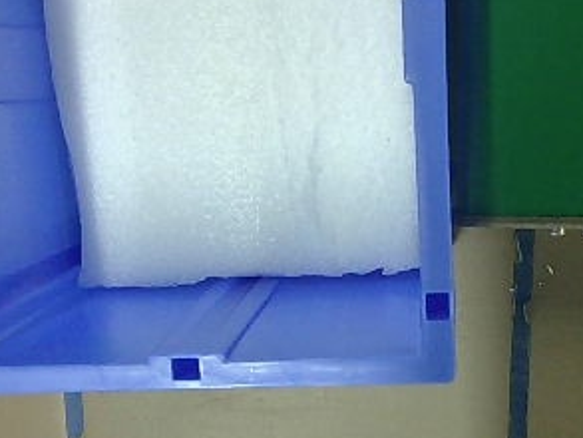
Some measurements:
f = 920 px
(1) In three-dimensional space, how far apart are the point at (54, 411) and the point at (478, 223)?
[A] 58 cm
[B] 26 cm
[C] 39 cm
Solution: B
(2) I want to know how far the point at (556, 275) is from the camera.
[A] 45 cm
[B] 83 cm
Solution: A
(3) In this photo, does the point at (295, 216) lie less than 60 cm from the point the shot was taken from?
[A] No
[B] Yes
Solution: B
